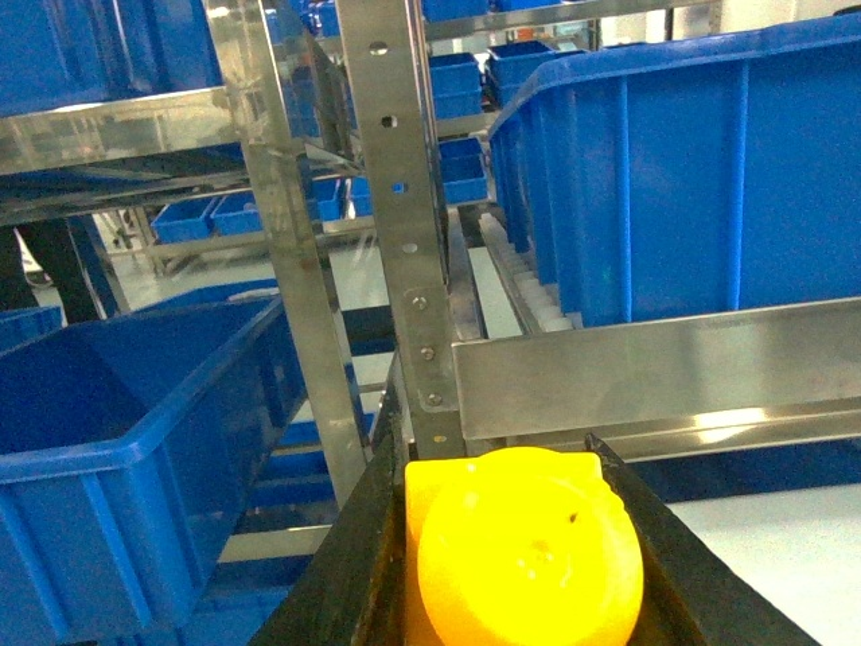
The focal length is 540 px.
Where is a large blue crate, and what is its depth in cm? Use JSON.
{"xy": [680, 175], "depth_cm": 32.2}
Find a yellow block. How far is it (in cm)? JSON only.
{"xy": [525, 557], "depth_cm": 6.5}
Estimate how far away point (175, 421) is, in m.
0.424
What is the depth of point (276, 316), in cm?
69.8
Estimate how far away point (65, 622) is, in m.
0.406
